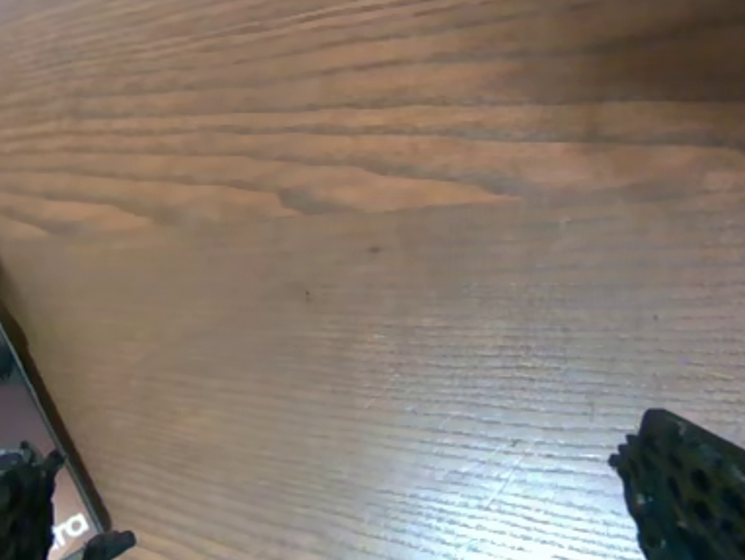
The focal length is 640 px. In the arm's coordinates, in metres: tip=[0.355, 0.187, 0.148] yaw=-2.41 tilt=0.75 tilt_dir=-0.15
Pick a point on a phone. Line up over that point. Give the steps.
Phone: pixel (6, 424)
Where the gripper would land: (538, 401)
Offset right in the picture ≈ -0.289 m
Offset up in the picture ≈ -0.028 m
Picture right, in the arm's axes = (cos(yaw), sin(yaw)) = (cos(-2.41), sin(-2.41)) = (-0.744, -0.668)
Picture up, in the arm's axes = (-sin(yaw), cos(yaw)) = (0.668, -0.744)
Move = offset right × picture right + offset up × picture up = -0.289 × (-0.744, -0.668) + (-0.028) × (0.668, -0.744) = (0.196, 0.214) m
Goal = tip + move = (0.355, 0.187) + (0.196, 0.214) = (0.551, 0.401) m
Distance to move = √(0.196² + 0.214²) = 0.290 m
Already lined up (within 0.02 m)? 0.290 ≥ 0.02, so no
